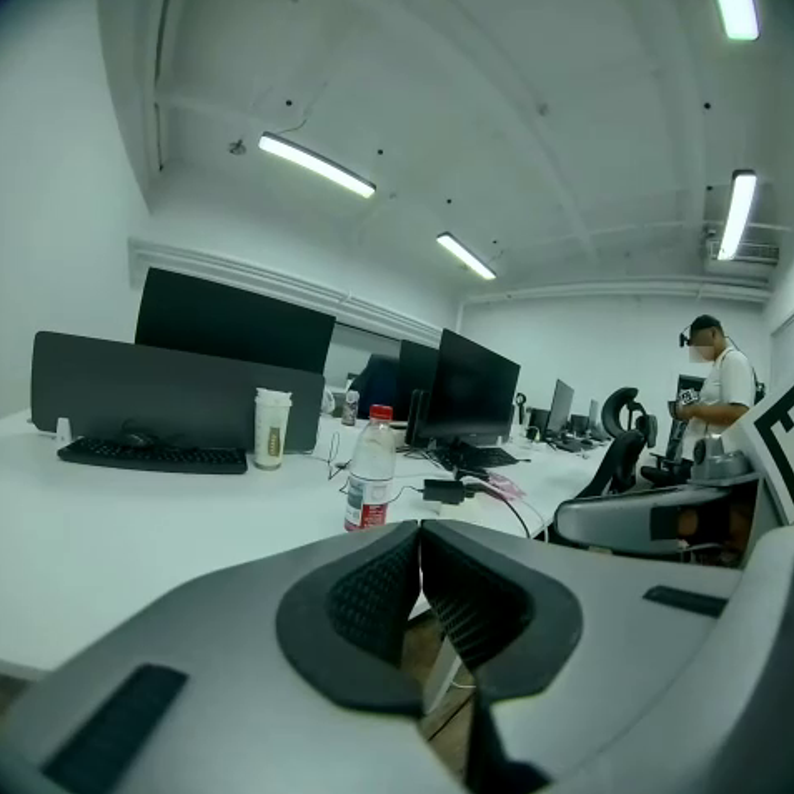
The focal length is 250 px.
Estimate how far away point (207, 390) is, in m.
0.52
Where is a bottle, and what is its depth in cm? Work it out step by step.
Location: (373, 455)
Endpoints: (350, 465), (393, 472)
Span in pixels = √((393 − 350)² + (472 − 465)²) = 44 px
True span ≈ 6.1 cm
Distance = focal length × true span ÷ span in pixels = 250 × 6.1 ÷ 44 = 34.7 cm
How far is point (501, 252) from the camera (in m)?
3.57
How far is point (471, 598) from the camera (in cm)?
6.7
